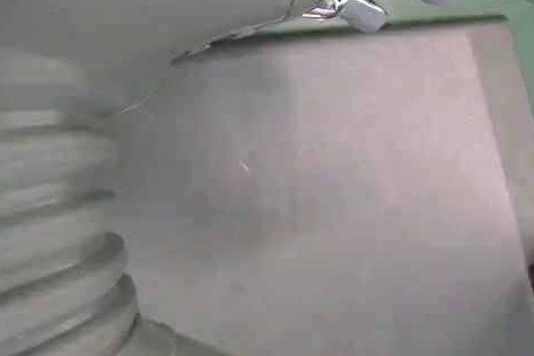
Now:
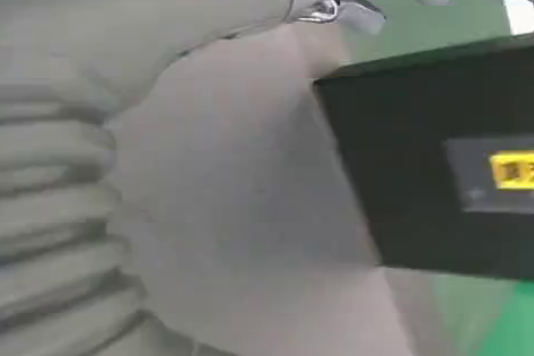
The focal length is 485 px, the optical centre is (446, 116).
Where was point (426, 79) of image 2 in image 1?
out of view
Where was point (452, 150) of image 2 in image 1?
out of view
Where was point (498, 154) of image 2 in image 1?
out of view
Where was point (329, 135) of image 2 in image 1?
out of view
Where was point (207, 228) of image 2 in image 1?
out of view
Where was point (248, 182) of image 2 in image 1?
out of view
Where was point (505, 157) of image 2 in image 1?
out of view
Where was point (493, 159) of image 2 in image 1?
out of view
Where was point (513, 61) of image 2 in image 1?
out of view
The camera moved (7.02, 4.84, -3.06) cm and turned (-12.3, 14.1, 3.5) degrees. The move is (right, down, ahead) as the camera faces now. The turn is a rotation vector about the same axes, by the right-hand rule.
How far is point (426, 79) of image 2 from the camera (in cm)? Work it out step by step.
Match in image 1: out of view, so can't triangulate
Depth ≈ 28.5 cm
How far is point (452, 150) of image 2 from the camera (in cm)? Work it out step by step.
Match in image 1: out of view, so can't triangulate
Depth ≈ 29.6 cm
